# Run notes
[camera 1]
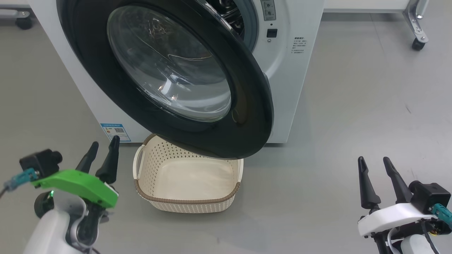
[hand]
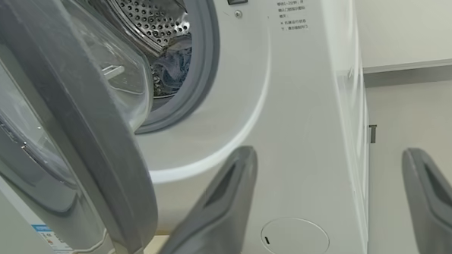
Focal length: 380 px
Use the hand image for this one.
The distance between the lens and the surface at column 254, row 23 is 0.436 meters.
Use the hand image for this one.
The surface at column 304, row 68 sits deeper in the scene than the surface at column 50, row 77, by 0.197 meters.
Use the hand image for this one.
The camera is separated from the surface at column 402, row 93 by 1.064 meters.
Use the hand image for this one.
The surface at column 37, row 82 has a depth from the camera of 0.233 meters.
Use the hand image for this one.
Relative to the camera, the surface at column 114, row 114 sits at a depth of 0.262 meters.
